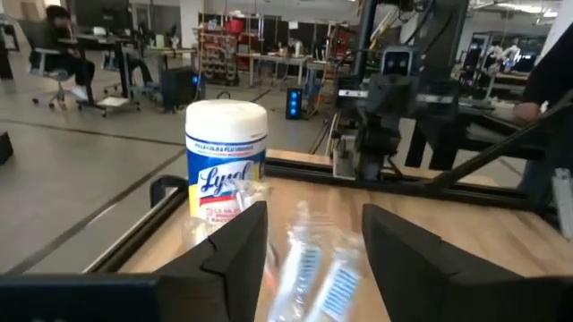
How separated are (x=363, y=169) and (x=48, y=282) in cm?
63.0

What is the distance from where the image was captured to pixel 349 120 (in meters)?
0.51

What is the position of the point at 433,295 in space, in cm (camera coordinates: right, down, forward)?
(3.2, 2.9, 6.3)

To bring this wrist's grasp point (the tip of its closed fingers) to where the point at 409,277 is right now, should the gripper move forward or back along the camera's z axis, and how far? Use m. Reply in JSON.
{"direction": "back", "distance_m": 0.037}

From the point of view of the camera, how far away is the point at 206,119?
34.1 cm

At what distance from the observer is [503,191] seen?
66.0 cm

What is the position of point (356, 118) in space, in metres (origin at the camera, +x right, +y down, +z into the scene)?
(0.117, -0.078, 0.501)

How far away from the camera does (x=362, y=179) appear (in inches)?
25.60

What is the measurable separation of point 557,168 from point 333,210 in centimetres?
47.0

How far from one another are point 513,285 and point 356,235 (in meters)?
0.48

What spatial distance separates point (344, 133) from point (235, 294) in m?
0.47

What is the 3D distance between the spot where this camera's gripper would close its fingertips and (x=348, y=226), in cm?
44.1

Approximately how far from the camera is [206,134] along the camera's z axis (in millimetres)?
343

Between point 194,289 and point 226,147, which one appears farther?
point 226,147

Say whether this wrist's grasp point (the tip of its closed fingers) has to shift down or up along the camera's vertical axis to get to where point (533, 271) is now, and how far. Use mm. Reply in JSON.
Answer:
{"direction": "down", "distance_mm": 154}

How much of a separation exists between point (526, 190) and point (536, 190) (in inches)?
1.15

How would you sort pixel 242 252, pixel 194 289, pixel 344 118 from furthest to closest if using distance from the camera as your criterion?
pixel 344 118 > pixel 242 252 > pixel 194 289

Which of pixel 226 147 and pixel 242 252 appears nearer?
pixel 242 252

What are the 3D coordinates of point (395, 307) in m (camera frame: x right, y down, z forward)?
(0.030, 0.040, 0.081)

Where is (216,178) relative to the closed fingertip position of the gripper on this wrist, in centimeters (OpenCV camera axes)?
(-10.1, -0.1, 25.4)

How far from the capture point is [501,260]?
0.48 meters

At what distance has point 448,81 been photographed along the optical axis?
45.0cm

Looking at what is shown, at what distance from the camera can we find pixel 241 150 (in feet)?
1.17

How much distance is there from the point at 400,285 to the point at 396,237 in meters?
0.01

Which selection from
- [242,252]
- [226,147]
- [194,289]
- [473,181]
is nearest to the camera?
[194,289]

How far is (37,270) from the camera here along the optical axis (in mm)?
1591
